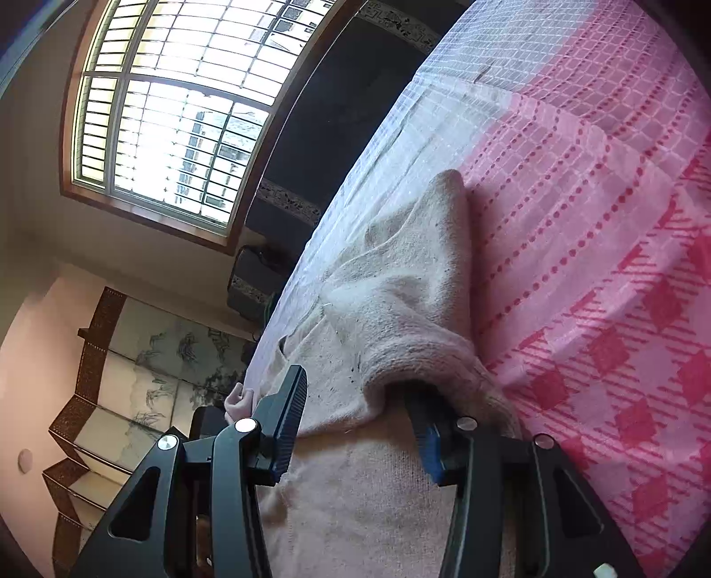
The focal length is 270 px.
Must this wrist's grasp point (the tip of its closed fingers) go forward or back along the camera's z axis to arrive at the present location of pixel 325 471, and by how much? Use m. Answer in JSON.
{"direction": "forward", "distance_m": 0.044}

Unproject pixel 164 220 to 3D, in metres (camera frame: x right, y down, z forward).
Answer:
(-1.341, -0.583, 1.531)

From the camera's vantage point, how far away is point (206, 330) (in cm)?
203.1

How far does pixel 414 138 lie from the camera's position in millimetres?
245

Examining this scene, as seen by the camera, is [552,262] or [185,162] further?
[185,162]

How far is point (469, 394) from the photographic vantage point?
8.2 cm

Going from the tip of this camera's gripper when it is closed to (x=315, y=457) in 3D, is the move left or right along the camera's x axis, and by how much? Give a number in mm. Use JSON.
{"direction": "left", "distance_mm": 32}

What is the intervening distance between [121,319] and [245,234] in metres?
1.363

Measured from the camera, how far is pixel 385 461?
0.417ft

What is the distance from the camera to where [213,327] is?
2.072 meters

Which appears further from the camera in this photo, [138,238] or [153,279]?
[153,279]

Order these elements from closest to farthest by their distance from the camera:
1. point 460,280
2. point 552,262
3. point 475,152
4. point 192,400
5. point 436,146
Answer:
point 552,262 → point 460,280 → point 475,152 → point 436,146 → point 192,400

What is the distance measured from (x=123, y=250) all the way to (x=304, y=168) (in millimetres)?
1723

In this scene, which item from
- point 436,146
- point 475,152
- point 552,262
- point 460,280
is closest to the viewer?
point 552,262

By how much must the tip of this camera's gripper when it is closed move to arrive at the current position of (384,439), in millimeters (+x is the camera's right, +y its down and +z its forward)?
(15, 37, 6)

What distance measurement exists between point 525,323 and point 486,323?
0.021m

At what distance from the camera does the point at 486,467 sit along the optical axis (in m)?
0.057

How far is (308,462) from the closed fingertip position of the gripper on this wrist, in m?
0.124

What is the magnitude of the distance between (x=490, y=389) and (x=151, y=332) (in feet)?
7.906

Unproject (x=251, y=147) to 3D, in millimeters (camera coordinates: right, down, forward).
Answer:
(-636, -967, 1417)

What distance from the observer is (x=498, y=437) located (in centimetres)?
6.8

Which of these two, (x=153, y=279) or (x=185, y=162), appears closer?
(x=185, y=162)

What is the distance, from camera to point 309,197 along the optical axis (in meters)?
1.240

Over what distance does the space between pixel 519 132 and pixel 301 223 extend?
1327 mm

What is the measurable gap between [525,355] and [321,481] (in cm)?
16.7

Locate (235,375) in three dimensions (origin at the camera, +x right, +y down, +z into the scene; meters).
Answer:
(-0.963, 0.588, 2.029)

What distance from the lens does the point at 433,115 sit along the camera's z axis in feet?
0.729
